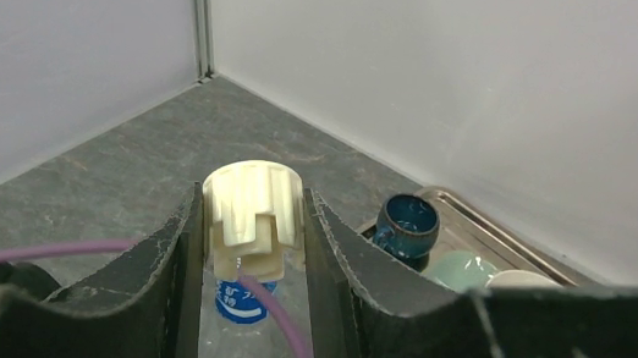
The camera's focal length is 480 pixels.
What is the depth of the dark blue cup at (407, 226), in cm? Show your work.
Physical size ≈ 8.5 cm
Opposite edges: (379, 213), (436, 241)
Size in the image = √((436 − 379)² + (241 − 213)²) = 64 px
Depth = focal length × physical size / size in the image = 480 × 8.5 / 64 = 63.8 cm
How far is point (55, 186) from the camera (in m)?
0.795
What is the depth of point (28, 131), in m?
0.872
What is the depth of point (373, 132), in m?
0.872
